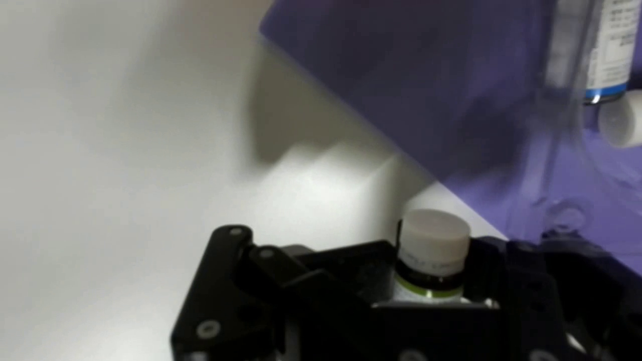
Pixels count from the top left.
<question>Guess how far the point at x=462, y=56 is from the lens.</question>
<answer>Roughly 0.151 m</answer>
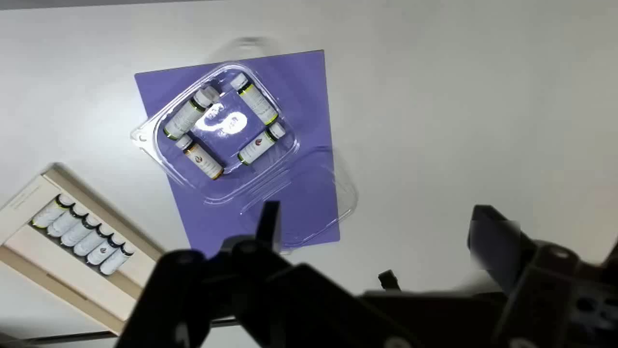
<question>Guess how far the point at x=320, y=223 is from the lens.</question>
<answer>Roughly 0.615 m</answer>
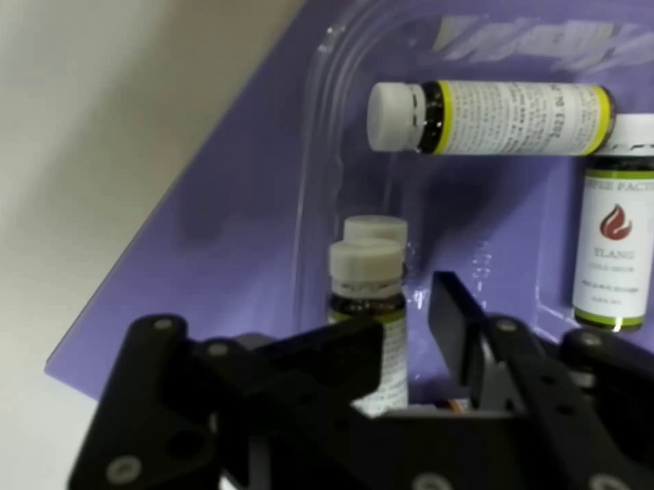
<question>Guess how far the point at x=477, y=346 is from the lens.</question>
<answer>Roughly 0.128 m</answer>
